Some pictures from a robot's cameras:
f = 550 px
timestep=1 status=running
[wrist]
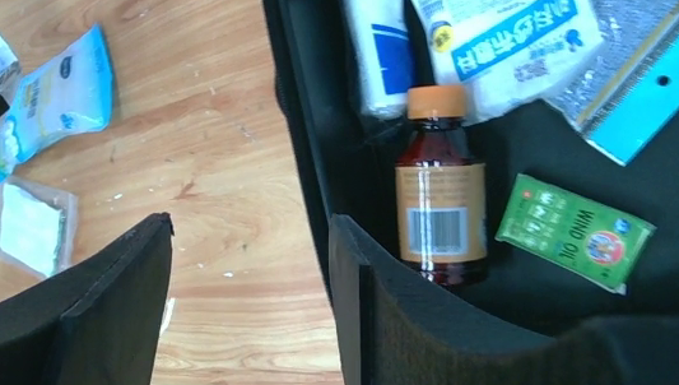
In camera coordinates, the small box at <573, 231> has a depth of 27.3 centimeters.
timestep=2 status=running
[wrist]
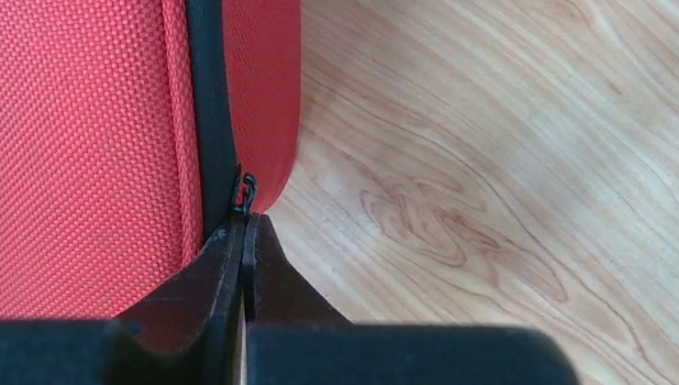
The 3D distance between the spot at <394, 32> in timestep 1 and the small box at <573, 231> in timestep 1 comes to 13.3 centimeters.
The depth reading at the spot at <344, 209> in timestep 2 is 22.0 centimeters.
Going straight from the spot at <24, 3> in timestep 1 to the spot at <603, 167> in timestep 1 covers 50.0 centimeters.
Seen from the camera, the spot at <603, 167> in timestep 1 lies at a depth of 28.5 centimeters.
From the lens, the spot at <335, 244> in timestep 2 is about 22.5 centimeters away.
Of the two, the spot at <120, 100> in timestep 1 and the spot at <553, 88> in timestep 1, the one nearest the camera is the spot at <553, 88> in timestep 1.
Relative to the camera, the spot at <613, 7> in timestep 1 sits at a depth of 26.2 centimeters.
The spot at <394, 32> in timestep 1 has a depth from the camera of 29.8 centimeters.
